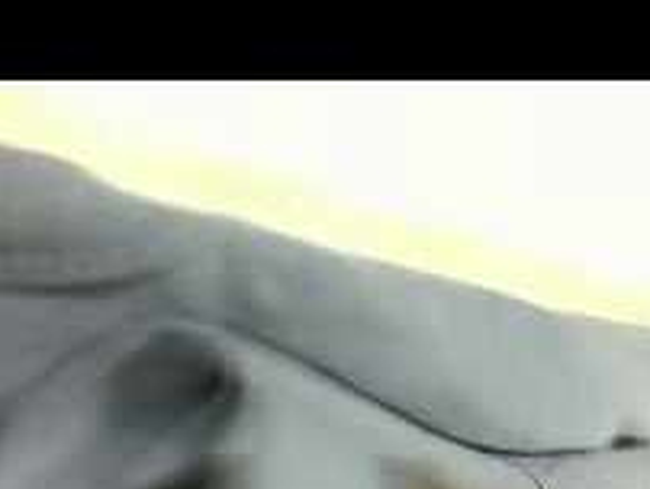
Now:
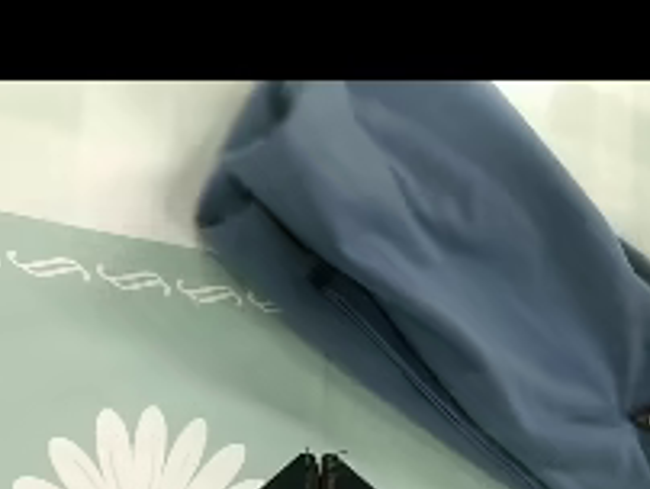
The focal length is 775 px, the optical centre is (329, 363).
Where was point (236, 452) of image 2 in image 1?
out of view
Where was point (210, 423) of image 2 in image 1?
out of view
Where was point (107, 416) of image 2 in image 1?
out of view
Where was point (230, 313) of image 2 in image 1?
out of view
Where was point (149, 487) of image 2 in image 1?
out of view
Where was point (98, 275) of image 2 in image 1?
out of view
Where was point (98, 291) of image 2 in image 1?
out of view
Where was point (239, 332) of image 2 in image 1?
out of view
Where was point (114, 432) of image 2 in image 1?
out of view
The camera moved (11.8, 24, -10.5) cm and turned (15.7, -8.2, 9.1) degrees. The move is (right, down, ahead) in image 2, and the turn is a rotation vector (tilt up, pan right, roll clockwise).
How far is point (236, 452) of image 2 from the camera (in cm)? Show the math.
In image 1: out of view, so can't triangulate
Estimated depth ~ 34.2 cm
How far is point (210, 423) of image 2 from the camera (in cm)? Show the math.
In image 1: out of view, so can't triangulate
Estimated depth ~ 33.7 cm
